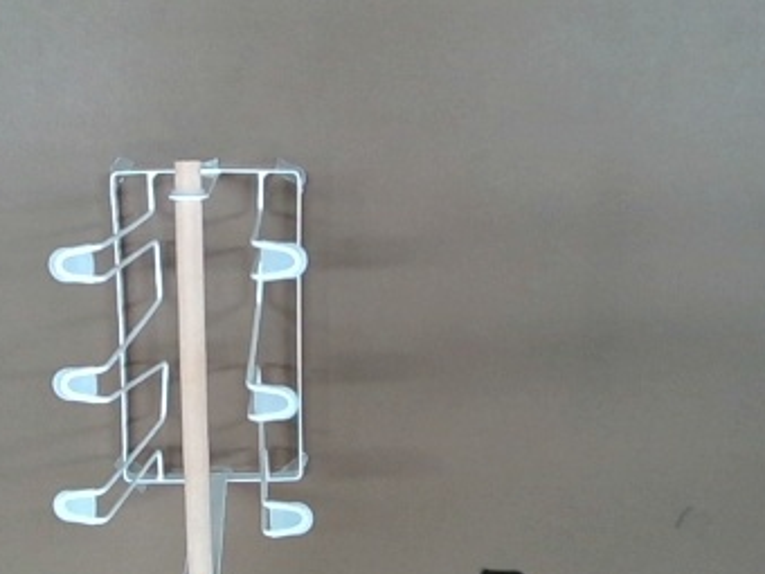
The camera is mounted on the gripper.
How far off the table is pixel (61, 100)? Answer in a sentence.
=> Pixel (61, 100) is 0.0 centimetres above the table.
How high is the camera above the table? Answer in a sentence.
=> The camera is 61.9 centimetres above the table.
